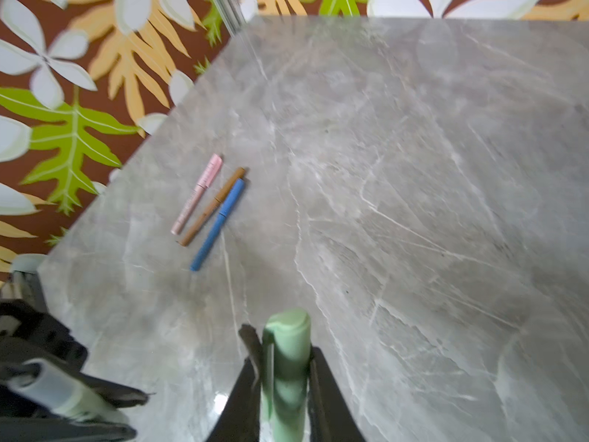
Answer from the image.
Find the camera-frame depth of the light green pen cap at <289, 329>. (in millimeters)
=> Estimated at 83 mm.
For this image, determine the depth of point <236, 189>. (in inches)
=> About 13.9 in from the camera.
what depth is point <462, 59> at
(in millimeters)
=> The camera is 328 mm from point <462, 59>.
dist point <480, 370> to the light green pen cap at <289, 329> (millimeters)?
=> They're about 200 mm apart.
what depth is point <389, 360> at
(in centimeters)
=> 22.1 cm, roughly.
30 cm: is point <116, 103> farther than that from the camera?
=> yep
